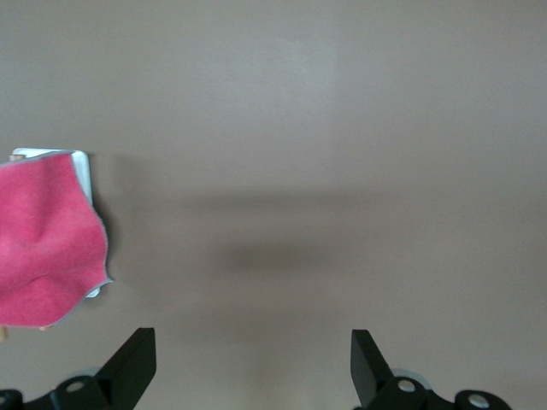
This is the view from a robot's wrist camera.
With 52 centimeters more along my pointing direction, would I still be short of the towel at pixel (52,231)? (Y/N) N
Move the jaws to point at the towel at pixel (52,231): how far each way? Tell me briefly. Slide 28.3 centimeters left and 0.9 centimeters up.
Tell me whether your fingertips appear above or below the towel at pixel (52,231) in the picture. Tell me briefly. In the picture, the fingertips are below the towel at pixel (52,231).
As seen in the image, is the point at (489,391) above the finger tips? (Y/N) N.
